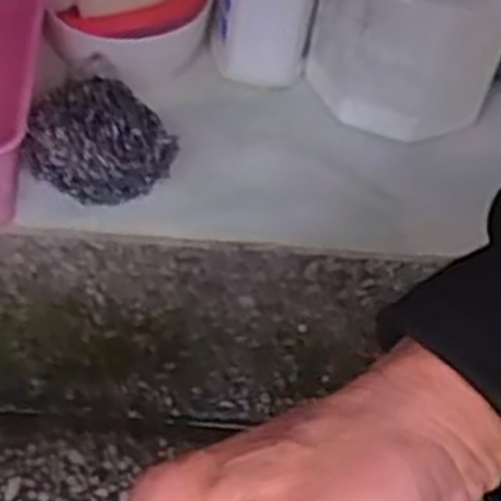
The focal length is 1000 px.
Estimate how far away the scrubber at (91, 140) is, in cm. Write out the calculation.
Edges: (23, 146), (179, 146)
True span ≈ 7.8 cm
Apparent span = 179 - 23 = 156 px
Distance from the camera = focal length × true span / apparent span = 1000 × 7.8 / 156 = 50.0 cm
